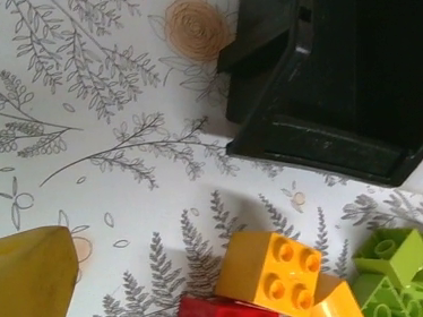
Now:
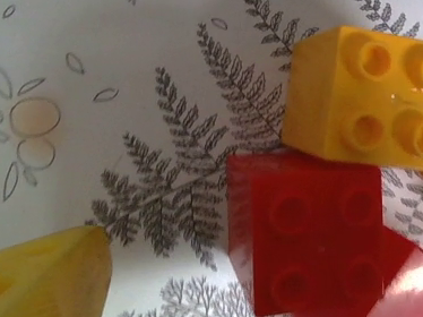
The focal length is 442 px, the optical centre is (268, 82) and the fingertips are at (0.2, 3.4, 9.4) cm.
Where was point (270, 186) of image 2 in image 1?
[226, 313]
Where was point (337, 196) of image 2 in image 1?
out of view
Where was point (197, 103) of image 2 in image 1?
[171, 259]
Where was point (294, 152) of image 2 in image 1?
[225, 299]
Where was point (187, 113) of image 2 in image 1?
[164, 264]
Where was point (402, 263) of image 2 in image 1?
out of view
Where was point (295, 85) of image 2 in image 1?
[229, 258]
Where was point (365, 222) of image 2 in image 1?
out of view
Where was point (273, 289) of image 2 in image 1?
out of view
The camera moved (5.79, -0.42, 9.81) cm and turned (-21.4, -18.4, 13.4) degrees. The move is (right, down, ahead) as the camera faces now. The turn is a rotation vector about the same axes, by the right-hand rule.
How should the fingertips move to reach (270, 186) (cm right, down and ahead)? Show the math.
Same point in image 1: (226, 313)
Lens distortion: small
Corrected for the turn = (226, 313) rotated by (21.4, 18.4, -13.4) degrees = (400, 122)
Disparity in x = 400 - 270 = 130 px
Pixels from centre = 400 - 268 = 132 px
Depth = (focal length × move right - pixels from centre × move ahead) / disparity = (442 × 5.79 - 132 × 9.81) / 130 = (2559.18 - 1294.92) / 130 = 1264.26 / 130 = 9.7 cm
Right of the camera = (x - centre x) × depth / focal length = (270 - 268) × 9.7 / 442 = 0.0 cm
Down from the camera = (y - centre y) × depth / focal length = (186 - 82) × 9.7 / 442 = 2.3 cm
Offset = (right, down, depth) - fingertips = (0.0, 2.3, 9.7) - (0.2, 3.4, 9.4) = (-0.2, -1.1, 0.3) cm
Between the fingers? maybe
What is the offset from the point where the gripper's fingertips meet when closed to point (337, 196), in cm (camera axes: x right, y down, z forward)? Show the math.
Same point in image 1: out of view, so can't triangulate
Depth ≈ 9.9 cm
Right of the camera = (x - centre x) × depth / focal length = (337 - 268) × 9.9 / 442 = 1.5 cm
Down from the camera = (y - centre y) × depth / focal length = (196 - 82) × 9.9 / 442 = 2.6 cm
Offset = (right, down, depth) - fingertips = (1.5, 2.6, 9.9) - (0.2, 3.4, 9.4) = (1.3, -0.8, 0.5) cm
Between the fingers? maybe
